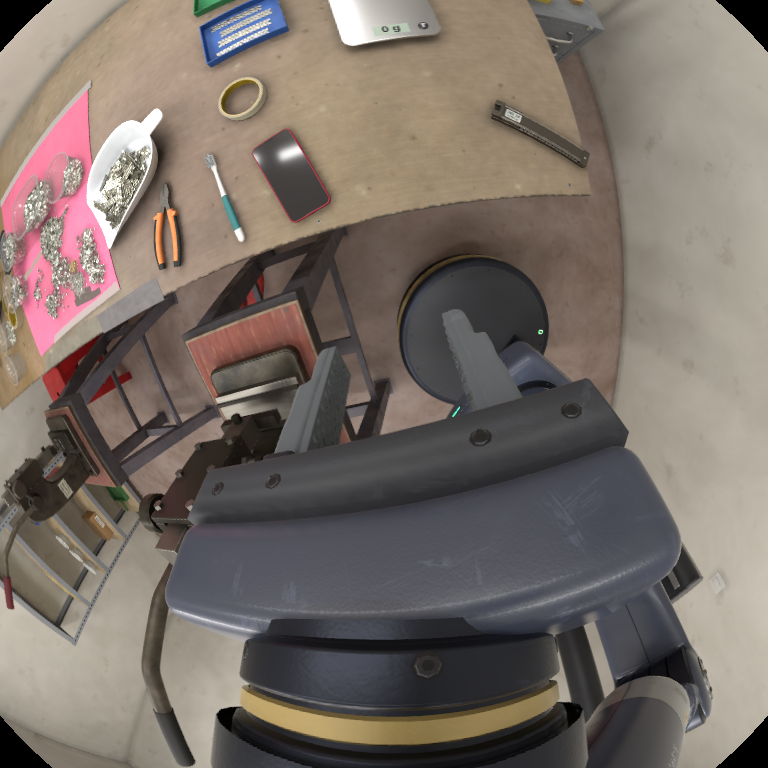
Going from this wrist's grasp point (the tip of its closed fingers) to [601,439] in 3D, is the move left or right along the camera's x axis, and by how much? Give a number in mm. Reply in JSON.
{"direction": "right", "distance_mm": 37}

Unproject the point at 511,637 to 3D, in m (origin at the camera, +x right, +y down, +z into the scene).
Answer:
(0.018, 0.036, 0.031)

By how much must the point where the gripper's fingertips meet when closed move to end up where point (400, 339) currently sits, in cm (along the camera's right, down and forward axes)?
(5.3, -13.7, 91.3)

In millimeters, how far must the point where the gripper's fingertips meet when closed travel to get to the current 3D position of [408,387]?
1290

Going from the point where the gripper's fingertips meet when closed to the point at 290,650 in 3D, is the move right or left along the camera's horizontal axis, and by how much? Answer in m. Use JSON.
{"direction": "left", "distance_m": 0.018}

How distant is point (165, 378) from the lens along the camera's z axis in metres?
1.428

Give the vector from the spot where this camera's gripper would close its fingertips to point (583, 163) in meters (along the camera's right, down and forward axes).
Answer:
(0.347, -0.370, 0.203)

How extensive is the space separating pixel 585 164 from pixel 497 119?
177mm

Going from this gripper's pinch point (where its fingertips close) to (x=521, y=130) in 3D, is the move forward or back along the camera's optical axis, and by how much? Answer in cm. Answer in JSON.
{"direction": "forward", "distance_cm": 19.4}

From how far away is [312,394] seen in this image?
4.80 inches

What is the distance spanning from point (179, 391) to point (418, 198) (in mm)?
1633

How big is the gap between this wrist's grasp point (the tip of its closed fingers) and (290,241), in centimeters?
41.0

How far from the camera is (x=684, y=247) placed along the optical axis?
0.678 metres

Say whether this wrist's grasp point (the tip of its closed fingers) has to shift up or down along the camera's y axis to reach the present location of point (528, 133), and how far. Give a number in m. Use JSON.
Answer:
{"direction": "up", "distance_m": 0.398}

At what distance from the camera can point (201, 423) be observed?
4.581ft

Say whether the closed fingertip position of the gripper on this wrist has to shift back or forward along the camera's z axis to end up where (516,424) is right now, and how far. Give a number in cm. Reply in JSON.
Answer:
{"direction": "back", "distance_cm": 9.6}

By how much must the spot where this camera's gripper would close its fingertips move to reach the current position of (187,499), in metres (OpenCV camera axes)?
(-0.253, 0.165, 0.157)

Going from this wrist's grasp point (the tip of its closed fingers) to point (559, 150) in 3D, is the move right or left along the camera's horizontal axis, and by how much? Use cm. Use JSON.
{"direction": "right", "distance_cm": 29.7}

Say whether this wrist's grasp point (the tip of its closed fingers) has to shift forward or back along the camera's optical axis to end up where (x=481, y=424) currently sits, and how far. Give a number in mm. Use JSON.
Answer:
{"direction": "back", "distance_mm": 92}
